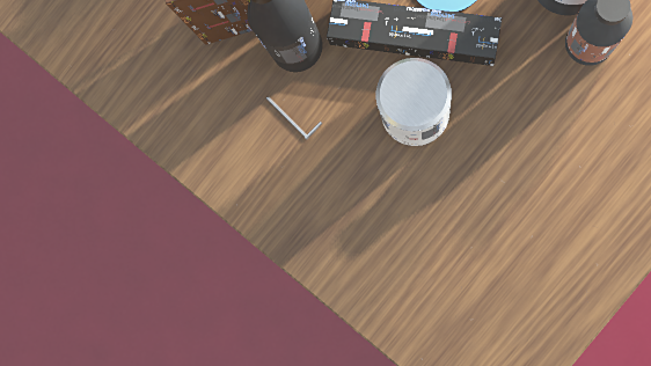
How far does the camera sit from the can seen at [414, 101]?
1. 25.2 inches
2. 17.7 inches
3. 36.0 inches
4. 51.3 inches
-> 3. 36.0 inches
Which lies at a shorter distance from the camera: the surface at [224, 33] or the bottle seen at [282, 21]?
1. the surface at [224, 33]
2. the bottle seen at [282, 21]
-> 2. the bottle seen at [282, 21]
Nearer to camera: the surface at [316, 0], or the surface at [434, 94]?
1. the surface at [316, 0]
2. the surface at [434, 94]
-> 2. the surface at [434, 94]
Let me check the distance from the can seen at [414, 101] to the bottle seen at [282, 21].
1. 2.8 inches
2. 1.3 inches
3. 0.6 inches
4. 6.0 inches
-> 4. 6.0 inches
closer one? the surface at [220, 268] / the surface at [404, 29]
1. the surface at [404, 29]
2. the surface at [220, 268]
-> 1. the surface at [404, 29]
How distant is the surface at [404, 29] from the surface at [620, 299]?
1. 28.9 inches
2. 14.3 inches
-> 2. 14.3 inches
What depth would a depth sensor at the camera report for the surface at [620, 299]?
1. 38.5 inches
2. 66.8 inches
-> 1. 38.5 inches
